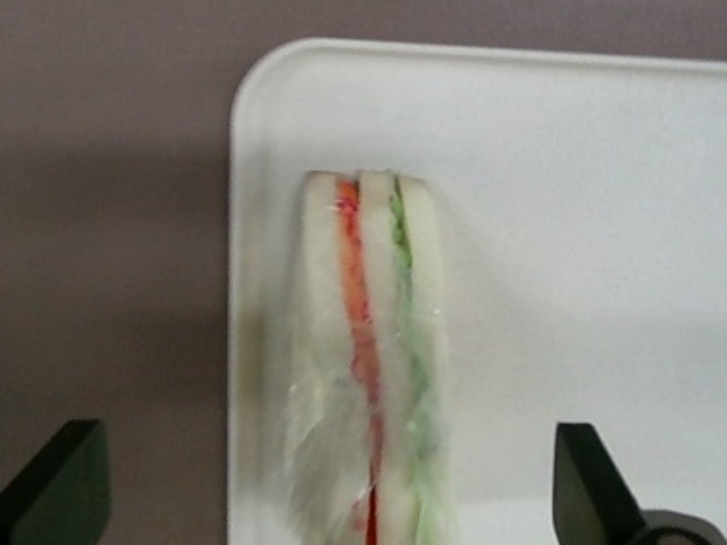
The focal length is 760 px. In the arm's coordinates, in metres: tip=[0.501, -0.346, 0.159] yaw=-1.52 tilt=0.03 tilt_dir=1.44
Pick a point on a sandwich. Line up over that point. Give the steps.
Sandwich: at (375, 387)
Going straight down, the gripper lands at: (366, 289)
Error right in the image ≈ 0.004 m
Error up in the image ≈ -0.027 m
Image right, in the arm's axes = (cos(yaw), sin(yaw)) = (cos(-1.52), sin(-1.52)) = (0.051, -0.999)
Image up, in the arm's axes = (-sin(yaw), cos(yaw)) = (0.999, 0.051)
Move = error right * image right + error up * image up = 0.004 * (0.051, -0.999) + (-0.027) * (0.999, 0.051) = (-0.027, -0.005) m
Goal = tip + move = (0.501, -0.346) + (-0.027, -0.005) = (0.474, -0.351) m
Distance to move = sqrt((-0.027)^2 + (-0.005)^2) = 0.027 m
Already lined up (within 0.02 m)? 0.027 >= 0.02, so no
